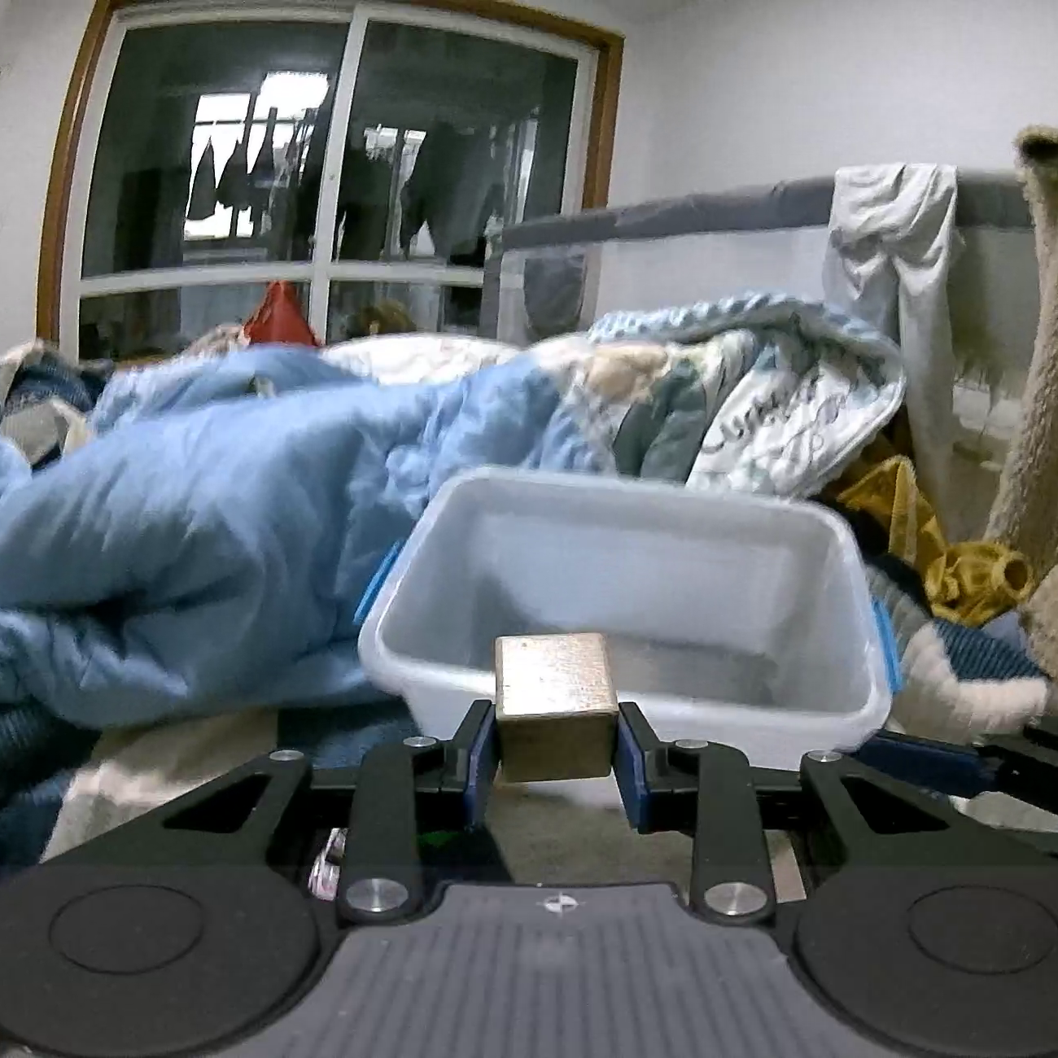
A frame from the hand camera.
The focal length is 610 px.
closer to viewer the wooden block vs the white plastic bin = The wooden block
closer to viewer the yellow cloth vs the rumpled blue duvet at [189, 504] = The rumpled blue duvet
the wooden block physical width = 2.8 cm
